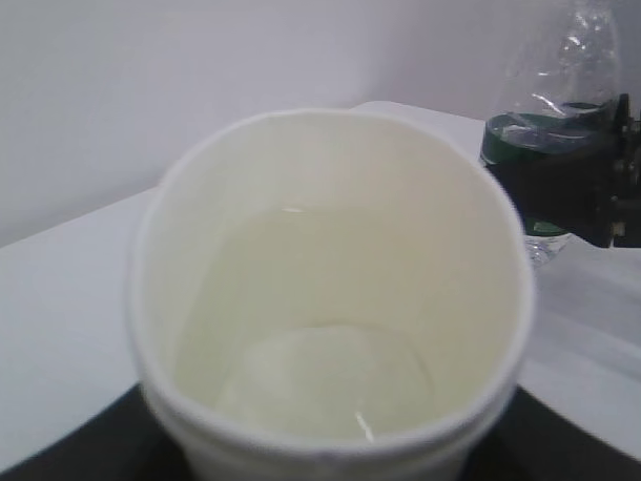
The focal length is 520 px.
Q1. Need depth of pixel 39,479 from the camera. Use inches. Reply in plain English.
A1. The camera is separated from pixel 39,479 by 2.5 in.

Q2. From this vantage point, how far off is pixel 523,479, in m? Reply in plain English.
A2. Pixel 523,479 sits 0.064 m from the camera.

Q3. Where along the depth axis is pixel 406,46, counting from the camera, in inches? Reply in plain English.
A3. From the lens, pixel 406,46 is about 28.0 in away.

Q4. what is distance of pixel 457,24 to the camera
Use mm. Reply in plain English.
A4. The estimated depth of pixel 457,24 from the camera is 681 mm.

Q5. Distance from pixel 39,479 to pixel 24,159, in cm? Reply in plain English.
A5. Pixel 24,159 and pixel 39,479 sit about 34.7 cm from each other.

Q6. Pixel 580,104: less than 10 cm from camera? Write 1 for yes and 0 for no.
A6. 0

